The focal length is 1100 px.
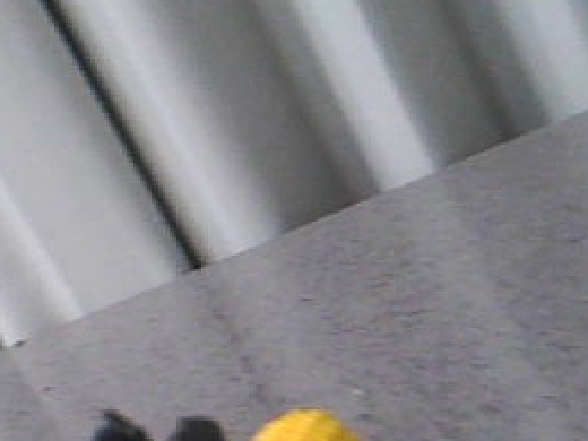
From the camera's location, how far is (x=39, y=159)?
27.68 inches

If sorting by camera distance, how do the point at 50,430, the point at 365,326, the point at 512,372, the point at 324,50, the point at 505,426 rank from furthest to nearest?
the point at 324,50 > the point at 50,430 > the point at 365,326 > the point at 512,372 > the point at 505,426

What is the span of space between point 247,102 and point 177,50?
0.059 meters

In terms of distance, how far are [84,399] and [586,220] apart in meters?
0.271

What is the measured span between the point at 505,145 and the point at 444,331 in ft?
0.751

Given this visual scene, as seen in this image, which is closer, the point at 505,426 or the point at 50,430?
the point at 505,426

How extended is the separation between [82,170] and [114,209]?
3.3cm

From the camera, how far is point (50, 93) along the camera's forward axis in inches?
27.32

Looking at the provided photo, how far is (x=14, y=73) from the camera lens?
685mm

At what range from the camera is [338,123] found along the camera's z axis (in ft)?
2.359

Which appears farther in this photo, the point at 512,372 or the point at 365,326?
the point at 365,326

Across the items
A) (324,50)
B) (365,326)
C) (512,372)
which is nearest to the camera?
(512,372)

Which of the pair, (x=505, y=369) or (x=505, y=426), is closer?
(x=505, y=426)

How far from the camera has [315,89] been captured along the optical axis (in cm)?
71.3

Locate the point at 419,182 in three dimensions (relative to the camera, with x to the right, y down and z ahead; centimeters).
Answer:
(7.5, -2.4, 68.9)

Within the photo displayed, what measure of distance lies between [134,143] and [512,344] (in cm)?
35.2

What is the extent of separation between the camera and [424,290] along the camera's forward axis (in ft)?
1.744

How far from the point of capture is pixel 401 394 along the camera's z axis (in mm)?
446

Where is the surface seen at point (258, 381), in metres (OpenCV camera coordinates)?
(-0.016, 0.074, 0.517)

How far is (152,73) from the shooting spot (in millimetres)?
686

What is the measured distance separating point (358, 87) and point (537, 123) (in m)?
0.113

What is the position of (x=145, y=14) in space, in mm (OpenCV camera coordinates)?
(-91, -127, 673)

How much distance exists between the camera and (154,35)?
67.6 centimetres
